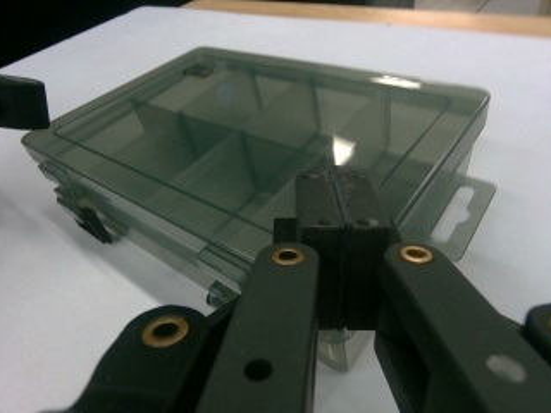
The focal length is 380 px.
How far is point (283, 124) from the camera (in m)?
0.210
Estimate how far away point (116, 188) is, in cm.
16.0
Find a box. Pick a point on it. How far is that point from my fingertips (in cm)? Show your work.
Where the fingertips would meet: pixel (332, 228), depth ≈ 11.2 cm
Box: pixel (173, 159), depth ≈ 21.5 cm
Ahead = object depth - fingertip depth = 21.5 - 11.2 = 10.3 cm
Right of the fingertips ≈ -8.3 cm
Down from the fingertips ≈ -3.4 cm
Total distance = sqrt(ahead^2 + right^2 + down^2) = sqrt(10.3^2 + (-8.3)^2 + (-3.4)^2) = 13.7 cm
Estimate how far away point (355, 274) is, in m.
0.084
